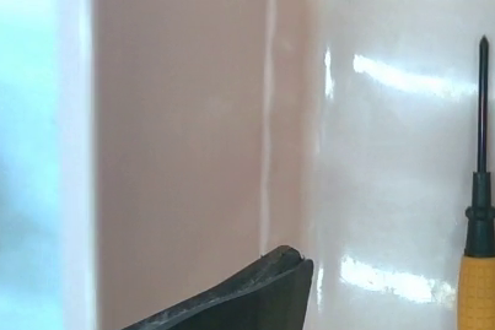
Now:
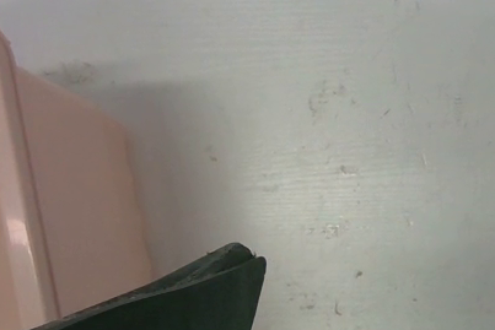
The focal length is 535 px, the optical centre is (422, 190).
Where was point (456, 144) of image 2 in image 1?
out of view
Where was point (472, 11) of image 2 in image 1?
out of view
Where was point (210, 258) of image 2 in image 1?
on the gripper
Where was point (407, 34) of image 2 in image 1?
out of view
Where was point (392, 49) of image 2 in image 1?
out of view
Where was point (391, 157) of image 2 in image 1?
out of view
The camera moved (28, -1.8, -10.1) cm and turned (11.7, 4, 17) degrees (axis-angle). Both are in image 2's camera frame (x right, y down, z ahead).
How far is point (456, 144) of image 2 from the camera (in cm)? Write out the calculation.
Same point in image 1: out of view, so can't triangulate
Depth by eye: about 37.5 cm
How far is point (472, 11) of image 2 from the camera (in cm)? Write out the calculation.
Same point in image 1: out of view, so can't triangulate
Depth by eye: about 38.0 cm
